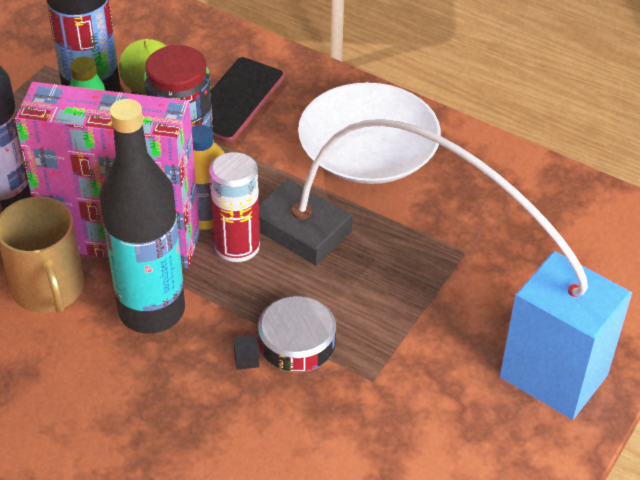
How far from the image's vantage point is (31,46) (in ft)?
5.90

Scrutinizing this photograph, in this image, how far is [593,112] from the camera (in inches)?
119.71

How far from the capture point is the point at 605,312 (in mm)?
1315

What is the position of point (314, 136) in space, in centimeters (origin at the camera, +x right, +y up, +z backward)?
(-0.7, 13.0, -166.0)

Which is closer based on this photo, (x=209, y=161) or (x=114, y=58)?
(x=209, y=161)

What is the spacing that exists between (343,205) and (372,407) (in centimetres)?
29.6

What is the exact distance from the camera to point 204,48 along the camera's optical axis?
1801mm

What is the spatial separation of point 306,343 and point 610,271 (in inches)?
14.96

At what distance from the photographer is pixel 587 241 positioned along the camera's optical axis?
157.3cm

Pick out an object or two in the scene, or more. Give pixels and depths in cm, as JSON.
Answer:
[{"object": "mug", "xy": [46, 268], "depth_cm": 141.9}, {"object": "bowl", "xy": [368, 145], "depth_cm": 167.2}]

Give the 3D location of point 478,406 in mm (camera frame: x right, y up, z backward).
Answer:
(169, -177, -1413)

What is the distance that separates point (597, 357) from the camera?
4.425 feet

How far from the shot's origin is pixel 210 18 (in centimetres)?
184.4

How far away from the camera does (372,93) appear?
5.569 feet

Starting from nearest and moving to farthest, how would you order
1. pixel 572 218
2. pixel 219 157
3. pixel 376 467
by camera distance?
pixel 376 467 → pixel 219 157 → pixel 572 218

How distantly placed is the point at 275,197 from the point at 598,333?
0.45 metres

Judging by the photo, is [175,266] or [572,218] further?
[572,218]

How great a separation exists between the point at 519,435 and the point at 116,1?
2.873 feet
